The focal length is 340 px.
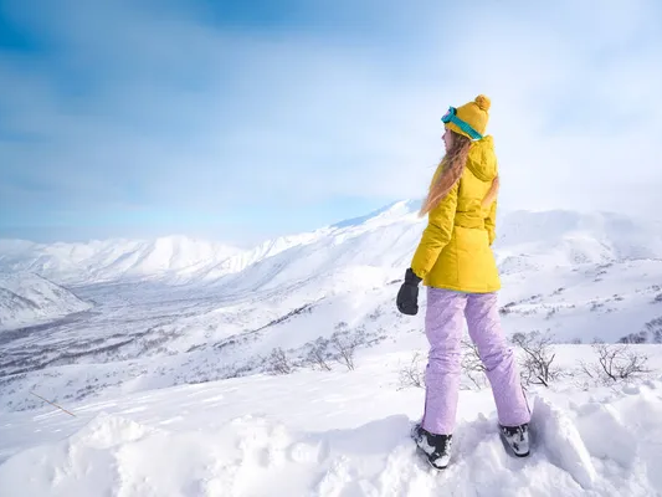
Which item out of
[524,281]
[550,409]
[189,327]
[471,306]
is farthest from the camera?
[189,327]

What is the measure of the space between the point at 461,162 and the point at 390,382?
4.63 meters

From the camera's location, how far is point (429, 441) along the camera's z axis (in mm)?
2236

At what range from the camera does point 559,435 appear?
2057mm

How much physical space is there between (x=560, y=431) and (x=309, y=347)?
1301 inches

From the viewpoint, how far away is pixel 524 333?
59.7 ft

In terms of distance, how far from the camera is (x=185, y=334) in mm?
64501

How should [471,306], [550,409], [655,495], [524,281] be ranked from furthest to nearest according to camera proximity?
[524,281] → [471,306] → [550,409] → [655,495]

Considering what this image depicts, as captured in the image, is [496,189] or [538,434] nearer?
[538,434]

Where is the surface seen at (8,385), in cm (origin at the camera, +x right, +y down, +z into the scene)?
(-3699, 1574, 3816)

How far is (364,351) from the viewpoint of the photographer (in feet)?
73.9

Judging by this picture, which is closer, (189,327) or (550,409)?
(550,409)

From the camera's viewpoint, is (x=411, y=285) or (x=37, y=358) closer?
(x=411, y=285)

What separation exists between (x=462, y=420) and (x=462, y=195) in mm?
1737

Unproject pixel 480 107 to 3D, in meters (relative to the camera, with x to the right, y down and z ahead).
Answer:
(1.12, -1.06, 2.55)

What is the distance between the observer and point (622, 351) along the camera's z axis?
22.5ft

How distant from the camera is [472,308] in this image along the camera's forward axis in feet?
8.56

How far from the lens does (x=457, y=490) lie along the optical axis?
2031 mm

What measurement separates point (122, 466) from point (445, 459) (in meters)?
1.99

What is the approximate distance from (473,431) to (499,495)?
56cm

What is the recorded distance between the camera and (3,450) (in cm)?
411

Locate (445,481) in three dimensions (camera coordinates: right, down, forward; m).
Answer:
(0.71, 1.45, 2.11)

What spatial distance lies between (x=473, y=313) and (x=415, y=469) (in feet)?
3.76
